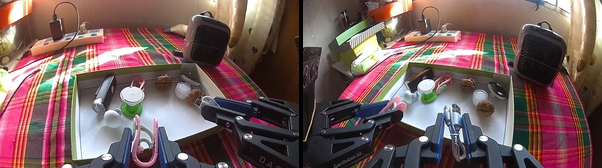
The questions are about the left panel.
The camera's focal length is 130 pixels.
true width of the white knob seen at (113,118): 2 cm
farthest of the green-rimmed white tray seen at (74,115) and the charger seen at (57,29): the charger
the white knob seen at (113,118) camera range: 17 cm
